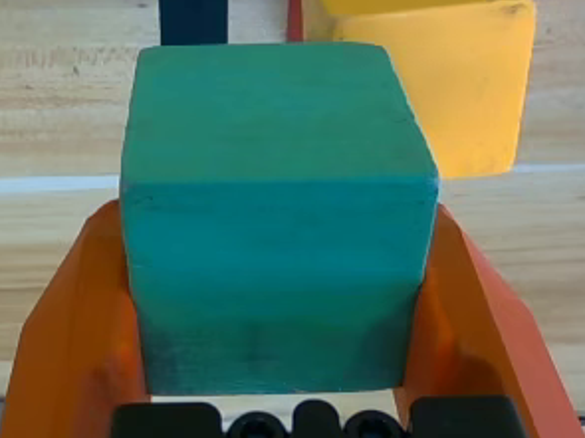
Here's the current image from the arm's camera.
<question>How far away from the viewer does the spot at (54,359) sit in mm? Digits only.</question>
<answer>98</answer>
<question>Is the spot at (472,44) nearer than 76 millimetres to the camera or not?</question>
<answer>No.</answer>
<question>The green cube seen at (276,209) and the yellow cube seen at (419,38): which of them is farther from the lens?</question>
<answer>yellow cube</answer>
